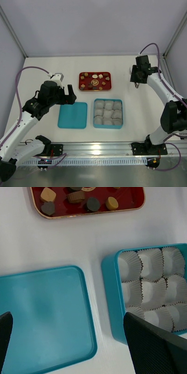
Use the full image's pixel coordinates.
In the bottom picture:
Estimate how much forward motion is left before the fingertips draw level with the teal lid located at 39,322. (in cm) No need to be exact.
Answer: 9 cm.
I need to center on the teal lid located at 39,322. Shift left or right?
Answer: Left.
